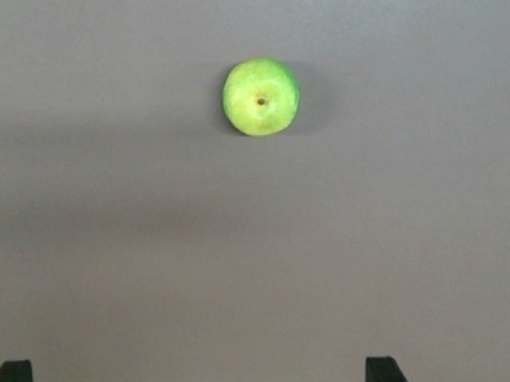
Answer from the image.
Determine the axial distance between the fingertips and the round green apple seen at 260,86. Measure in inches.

16.3 inches.

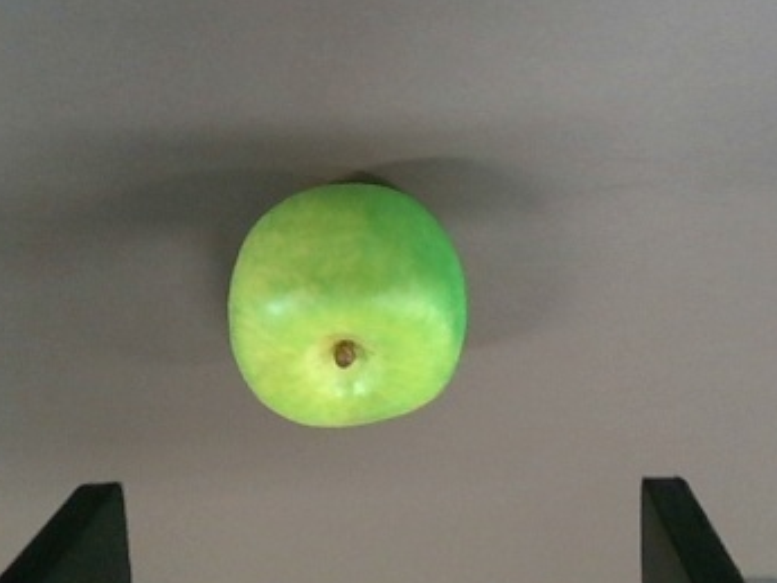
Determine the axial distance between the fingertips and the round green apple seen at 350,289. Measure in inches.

4.1 inches.

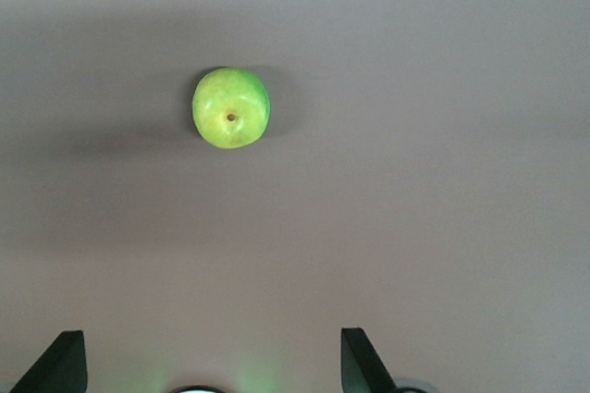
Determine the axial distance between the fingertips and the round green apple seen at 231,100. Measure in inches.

10.6 inches.

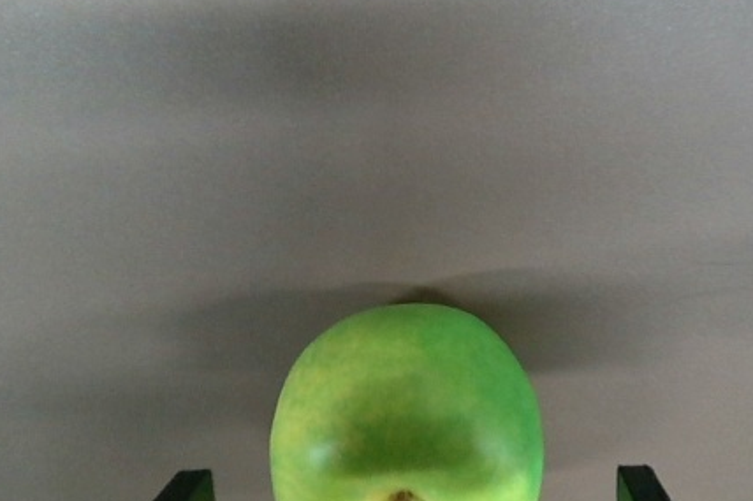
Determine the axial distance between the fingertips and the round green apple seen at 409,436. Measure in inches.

0.4 inches.

